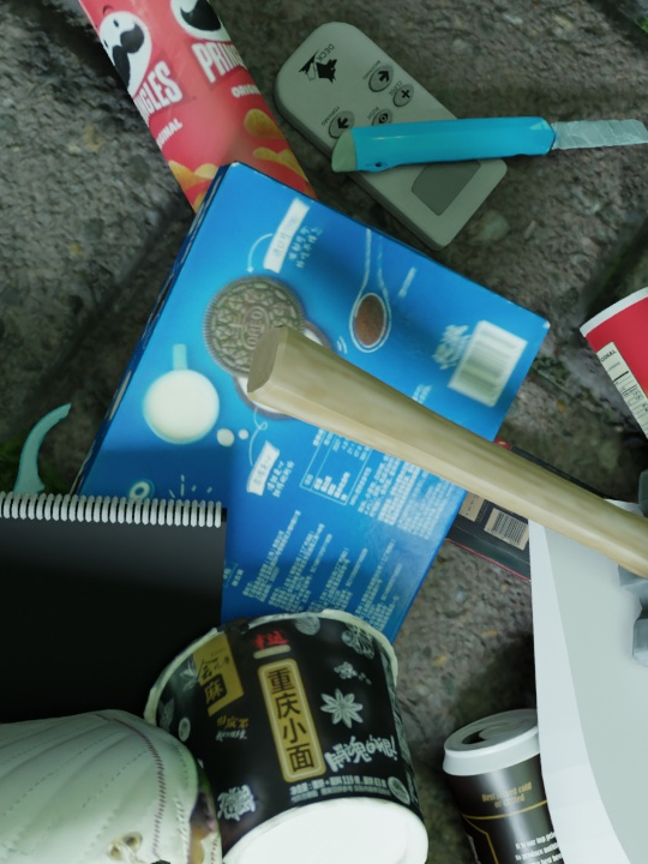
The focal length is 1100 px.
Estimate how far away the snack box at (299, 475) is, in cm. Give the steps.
Edge pixels: (409, 247), (223, 619)
Physical size ~ 22.7 cm
Size in pixels = sqrt((409 - 223)**2 + (619 - 247)**2) = 416 px
Depth = focal length * physical size / size in pixels = 1100 * 22.7 / 416 = 60.0 cm
